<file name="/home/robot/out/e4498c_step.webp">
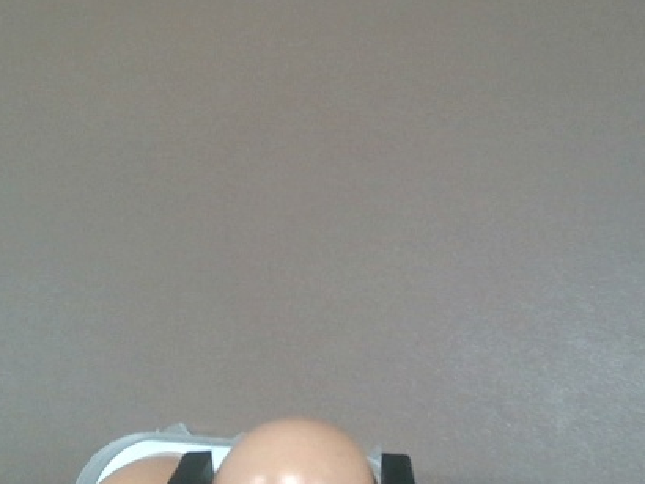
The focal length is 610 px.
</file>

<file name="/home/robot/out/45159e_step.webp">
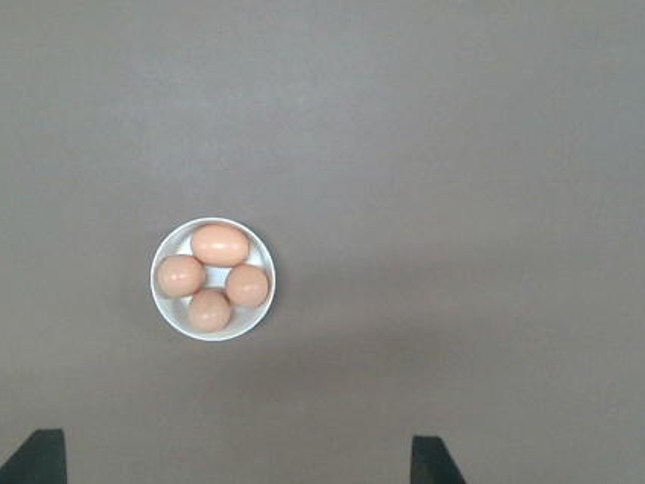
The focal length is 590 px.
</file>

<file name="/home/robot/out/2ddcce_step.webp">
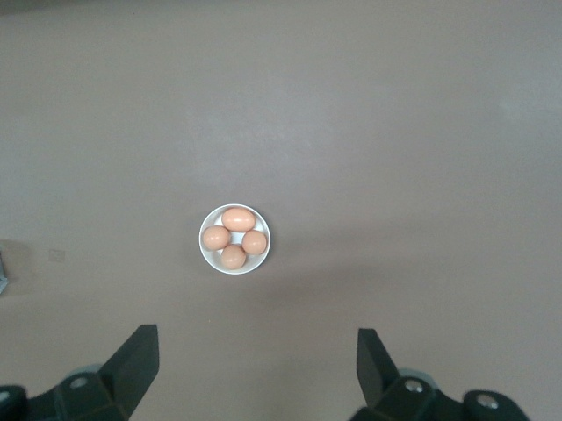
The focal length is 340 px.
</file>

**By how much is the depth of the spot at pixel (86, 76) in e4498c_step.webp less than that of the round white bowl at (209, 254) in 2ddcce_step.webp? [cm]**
28.2

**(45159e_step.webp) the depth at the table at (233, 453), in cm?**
62.5

